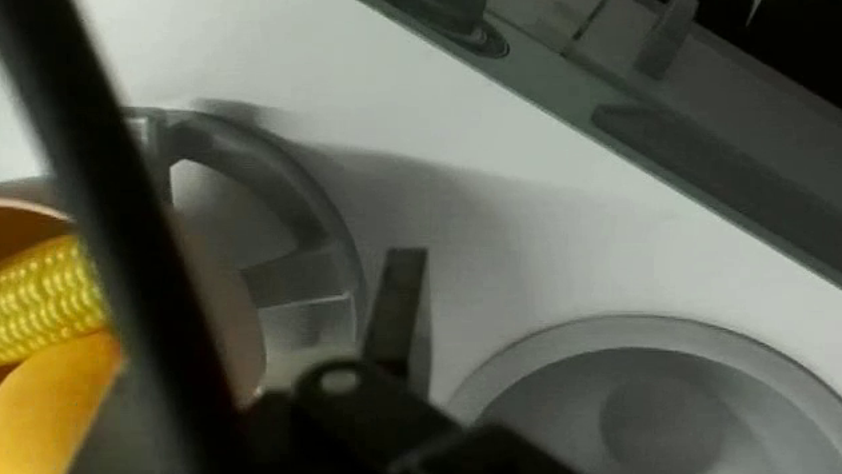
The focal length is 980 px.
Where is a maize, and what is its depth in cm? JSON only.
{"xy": [20, 302], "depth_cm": 29.1}
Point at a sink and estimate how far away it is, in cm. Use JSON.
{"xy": [673, 429], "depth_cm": 35.7}
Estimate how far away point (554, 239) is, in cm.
31.7
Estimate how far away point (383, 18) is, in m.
0.304
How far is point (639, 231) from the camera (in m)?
0.311
